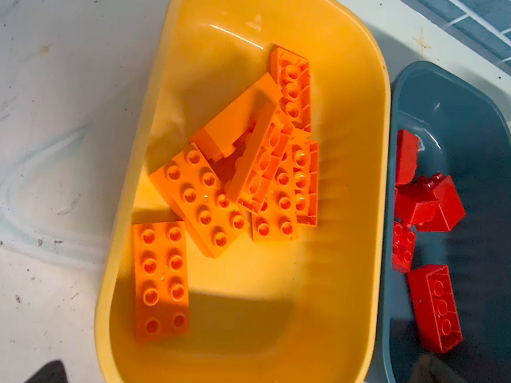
Would a person carrying the orange lego at (159, 266) over to the yellow tub at (270, 360) have to move it toward the right or the left side of the photo?
A: left
B: right
B: right

In camera-relative terms, what left/right, up/down and forward/back movement carries the orange lego at (159, 266) to the position of the orange brick at (215, 138)?
A: 3 cm left, then 7 cm down, then 1 cm forward
B: 3 cm left, then 7 cm up, then 1 cm forward
C: 3 cm right, then 7 cm up, then 1 cm forward
D: 3 cm right, then 7 cm down, then 1 cm forward
C: 3 cm right, then 7 cm up, then 1 cm forward

Considering only width, is the orange lego at (159, 266) too wide to pass between fingers opened to 6 cm?
A: Yes
B: No
B: No

With the orange lego at (159, 266) as the fixed target, is the yellow tub at (270, 360) moved down or up in the image?
A: down
B: up
B: up

